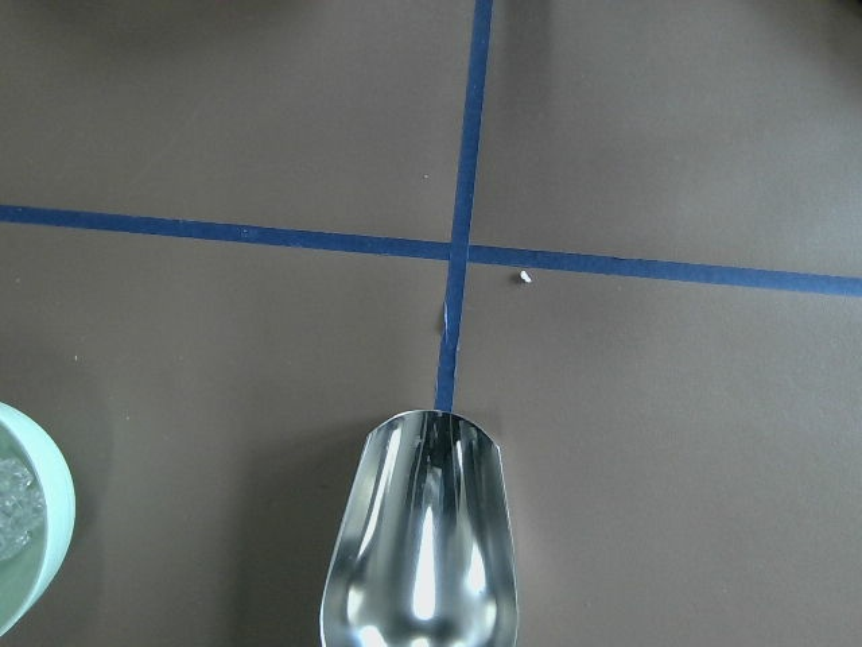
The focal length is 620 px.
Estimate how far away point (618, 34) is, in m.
0.350
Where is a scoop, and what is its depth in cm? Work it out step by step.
Pixel: (419, 541)
Edge pixels: (340, 528), (509, 528)
Size in the image = 509 − 340 = 169 px
Physical size ≈ 8.8 cm
Distance from the camera = focal length × physical size ÷ size in the image = 620 × 8.8 ÷ 169 = 32.3 cm
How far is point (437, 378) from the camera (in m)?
0.350
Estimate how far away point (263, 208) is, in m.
0.359
